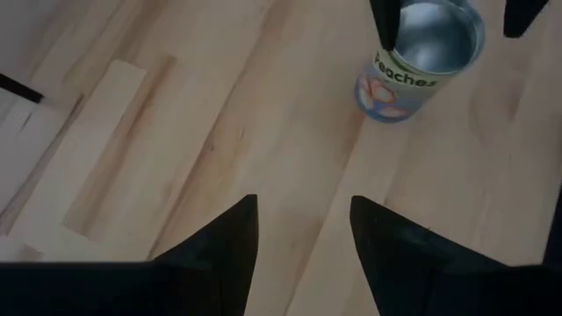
<question>How much reach is still needed along the approach axis to get level with the can at (417,57) in mm? Answer in a sentence.</question>
<answer>That'd be 118 mm.</answer>
